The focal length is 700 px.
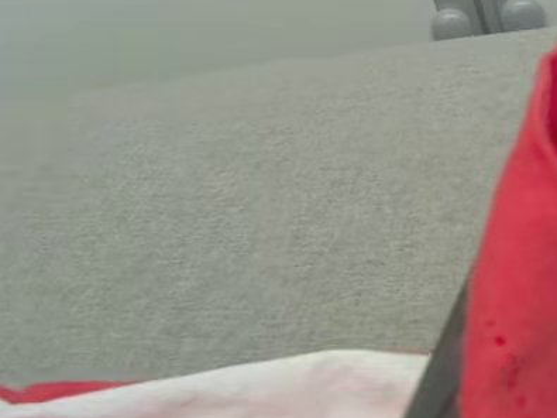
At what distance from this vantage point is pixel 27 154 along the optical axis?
421 millimetres

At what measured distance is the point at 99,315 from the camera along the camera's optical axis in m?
0.287

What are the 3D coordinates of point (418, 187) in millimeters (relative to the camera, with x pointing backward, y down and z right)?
(-263, -8, 51)

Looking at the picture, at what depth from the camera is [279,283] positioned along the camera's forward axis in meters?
0.258

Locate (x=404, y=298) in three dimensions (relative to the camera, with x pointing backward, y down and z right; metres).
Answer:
(-0.226, 0.029, 0.039)

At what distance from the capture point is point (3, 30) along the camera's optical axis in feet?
2.809

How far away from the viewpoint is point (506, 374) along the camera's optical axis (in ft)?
0.219

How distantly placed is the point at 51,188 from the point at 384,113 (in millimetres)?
164

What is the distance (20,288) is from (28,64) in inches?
24.19

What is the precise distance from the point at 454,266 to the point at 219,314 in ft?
0.274

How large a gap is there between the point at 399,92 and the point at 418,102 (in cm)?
1.7

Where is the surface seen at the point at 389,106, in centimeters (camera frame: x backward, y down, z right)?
(-31.9, -4.6, 4.9)

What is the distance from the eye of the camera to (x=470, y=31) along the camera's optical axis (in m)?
0.646

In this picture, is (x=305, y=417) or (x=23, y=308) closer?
(x=305, y=417)

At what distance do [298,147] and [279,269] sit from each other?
76 millimetres

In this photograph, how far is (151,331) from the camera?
26.9cm

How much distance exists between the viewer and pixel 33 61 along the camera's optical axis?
2.877 feet

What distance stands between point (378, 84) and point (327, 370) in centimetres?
19.4

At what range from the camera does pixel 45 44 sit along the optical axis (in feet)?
2.790
